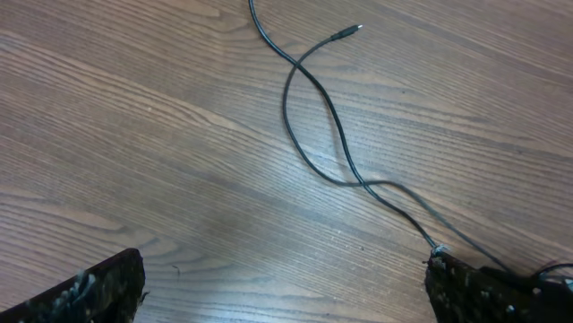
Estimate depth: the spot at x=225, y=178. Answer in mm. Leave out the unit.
350
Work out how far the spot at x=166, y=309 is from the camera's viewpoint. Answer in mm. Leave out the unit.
338
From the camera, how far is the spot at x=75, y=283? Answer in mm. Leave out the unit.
67
